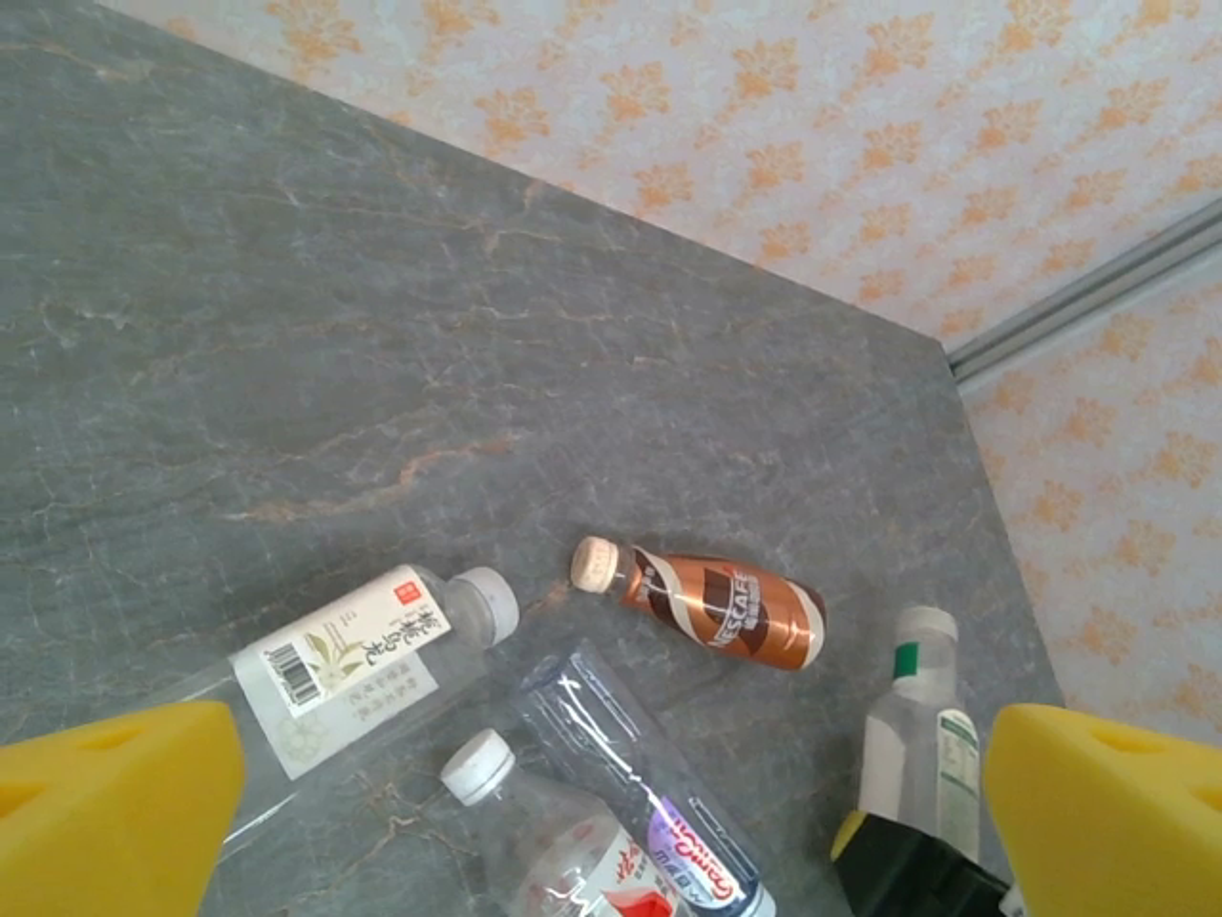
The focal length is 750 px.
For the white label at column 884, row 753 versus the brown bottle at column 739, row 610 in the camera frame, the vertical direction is down.
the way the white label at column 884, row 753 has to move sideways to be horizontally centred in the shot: left.
